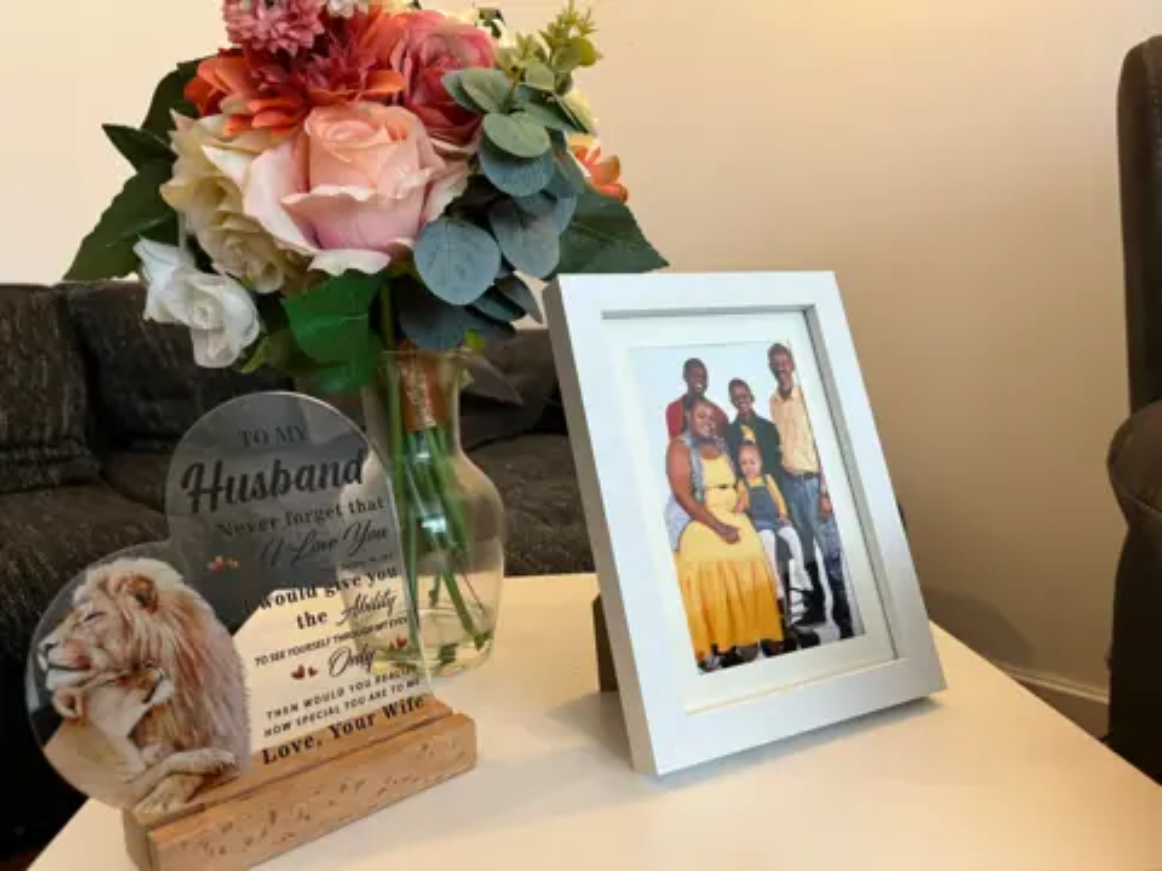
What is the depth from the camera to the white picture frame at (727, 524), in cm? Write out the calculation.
Edge pixels: (683, 272), (787, 739)
Physical span parallel to the image plane: about 30.5 cm
Span in pixels = sqrt((787 - 683)^2 + (739 - 272)^2) = 478 px
Focal length: about 1010 px
Distance from the camera = focal length * physical span / span in pixels = 1010 * 30.5 / 478 = 64.4 cm
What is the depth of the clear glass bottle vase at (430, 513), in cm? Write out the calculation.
Edge pixels: (402, 350), (479, 664)
Physical span parallel to the image plane: about 23.7 cm
Span in pixels = sqrt((479 - 402)^2 + (664 - 350)^2) = 323 px
Distance from the camera = focal length * physical span / span in pixels = 1010 * 23.7 / 323 = 74.1 cm
